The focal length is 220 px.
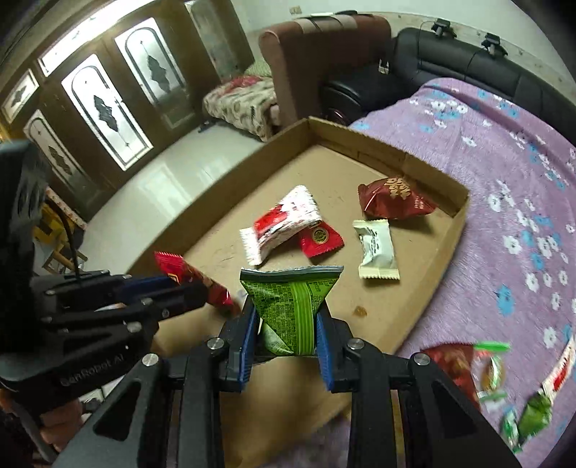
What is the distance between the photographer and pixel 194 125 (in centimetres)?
245.9

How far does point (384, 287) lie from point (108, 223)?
8.842 feet

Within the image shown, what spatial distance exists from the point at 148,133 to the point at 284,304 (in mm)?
2995

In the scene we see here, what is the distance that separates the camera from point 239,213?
0.753 ft

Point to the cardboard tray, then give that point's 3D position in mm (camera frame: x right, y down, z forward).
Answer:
(447, 249), at (121, 10, 137)

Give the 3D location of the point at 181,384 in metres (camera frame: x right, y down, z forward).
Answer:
(-0.038, 0.052, 0.058)

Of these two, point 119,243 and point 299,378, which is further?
point 119,243

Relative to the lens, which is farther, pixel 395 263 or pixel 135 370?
pixel 395 263

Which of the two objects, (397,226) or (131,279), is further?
(397,226)

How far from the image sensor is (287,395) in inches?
5.04

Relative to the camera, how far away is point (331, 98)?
41.30 inches

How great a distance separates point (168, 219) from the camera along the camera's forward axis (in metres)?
1.56

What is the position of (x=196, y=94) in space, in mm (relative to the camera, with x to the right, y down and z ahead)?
(-1153, -1787, 2257)

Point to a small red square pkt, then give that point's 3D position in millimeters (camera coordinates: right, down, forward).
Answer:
(321, 238), at (27, 4, 179)

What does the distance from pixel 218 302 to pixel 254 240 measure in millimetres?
62

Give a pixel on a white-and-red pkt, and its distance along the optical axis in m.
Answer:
[279,225], 0.171 m

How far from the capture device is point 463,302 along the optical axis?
0.13 meters

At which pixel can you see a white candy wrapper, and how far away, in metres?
[375, 249], 0.155 metres

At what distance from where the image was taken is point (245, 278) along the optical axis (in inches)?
4.33

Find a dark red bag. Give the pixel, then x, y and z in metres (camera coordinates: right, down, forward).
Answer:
(393,198), at (0.087, -0.030, 0.169)

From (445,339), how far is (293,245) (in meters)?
0.15

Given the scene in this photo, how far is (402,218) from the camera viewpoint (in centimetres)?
17.3

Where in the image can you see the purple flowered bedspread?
(505,151)
